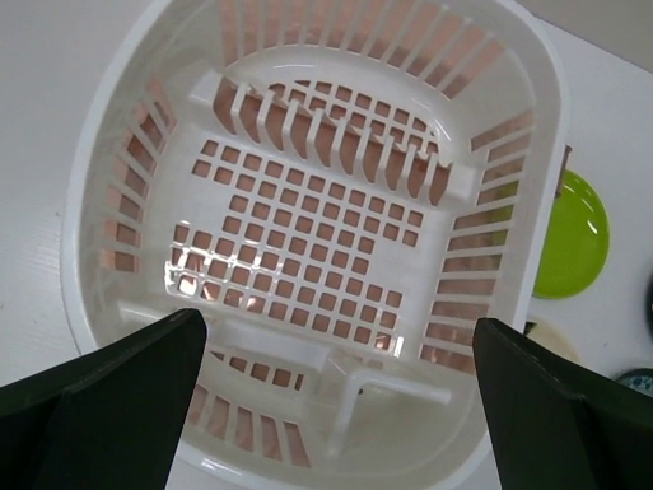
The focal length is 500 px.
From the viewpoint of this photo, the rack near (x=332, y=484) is 13.0 in away.
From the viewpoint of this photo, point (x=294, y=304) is 19.1 in away.
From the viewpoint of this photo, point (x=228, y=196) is 19.2 in away.
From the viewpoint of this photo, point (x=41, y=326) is 17.8 in away.
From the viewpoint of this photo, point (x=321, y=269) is 19.5 in away.
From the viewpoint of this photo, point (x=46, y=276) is 18.1 in away.
